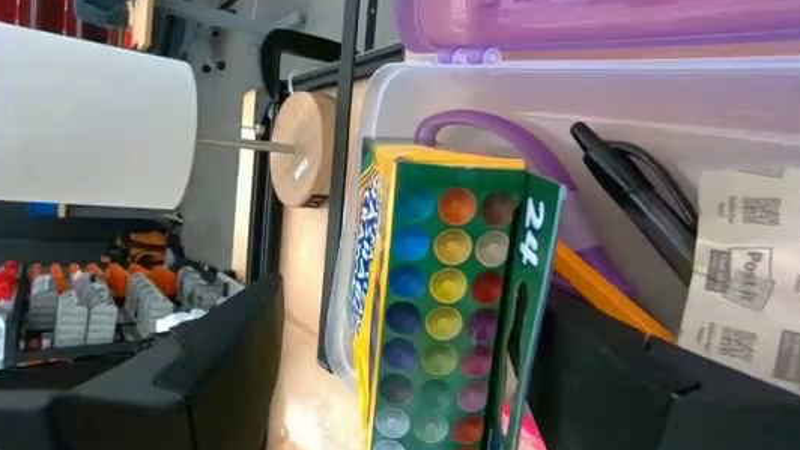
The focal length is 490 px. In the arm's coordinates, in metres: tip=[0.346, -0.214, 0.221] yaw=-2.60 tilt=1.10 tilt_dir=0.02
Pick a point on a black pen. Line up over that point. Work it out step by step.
Black pen: pixel (635, 182)
Going straight down, the gripper lands at: (561, 284)
Offset right in the image ~ 0.019 m
Offset up in the image ~ 0.027 m
Image right, in the arm's axes = (cos(yaw), sin(yaw)) = (cos(-2.60), sin(-2.60)) = (-0.857, -0.516)
Image up, in the arm's axes = (-sin(yaw), cos(yaw)) = (0.516, -0.857)
Move = offset right * image right + offset up * image up = 0.019 * (-0.857, -0.516) + 0.027 * (0.516, -0.857) = (-0.002, -0.033) m
Goal = tip + move = (0.346, -0.214) + (-0.002, -0.033) = (0.344, -0.247) m
Length of the move = sqrt((-0.002)**2 + (-0.033)**2) = 0.033 m
Already lined up (within 0.02 m)? 0.033 >= 0.02, so no
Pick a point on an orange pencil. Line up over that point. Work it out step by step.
Orange pencil: pixel (612, 297)
Going straight down, the gripper lands at: (561, 284)
Offset right in the image ~ 0.015 m
Offset up in the image ~ -0.003 m
Image right, in the arm's axes = (cos(yaw), sin(yaw)) = (cos(-2.60), sin(-2.60)) = (-0.857, -0.516)
Image up, in the arm's axes = (-sin(yaw), cos(yaw)) = (0.516, -0.857)
Move = offset right * image right + offset up * image up = 0.015 * (-0.857, -0.516) + (-0.003) * (0.516, -0.857) = (-0.014, -0.005) m
Goal = tip + move = (0.346, -0.214) + (-0.014, -0.005) = (0.332, -0.219) m
Length of the move = sqrt((-0.014)**2 + (-0.005)**2) = 0.015 m
Already lined up (within 0.02 m)? 0.015 < 0.02, so yes
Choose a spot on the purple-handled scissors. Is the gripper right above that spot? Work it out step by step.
Purple-handled scissors: pixel (500, 139)
Going straight down, the gripper lands at: (561, 284)
Offset right in the image ~ -0.024 m
Offset up in the image ~ 0.047 m
Image right, in the arm's axes = (cos(yaw), sin(yaw)) = (cos(-2.60), sin(-2.60)) = (-0.857, -0.516)
Image up, in the arm's axes = (-sin(yaw), cos(yaw)) = (0.516, -0.857)
Move = offset right * image right + offset up * image up = -0.024 * (-0.857, -0.516) + 0.047 * (0.516, -0.857) = (0.045, -0.028) m
Goal = tip + move = (0.346, -0.214) + (0.045, -0.028) = (0.391, -0.242) m
Length of the move = sqrt(0.045**2 + (-0.028)**2) = 0.053 m
Lined up (within 0.02 m)? 0.053 >= 0.02, so no
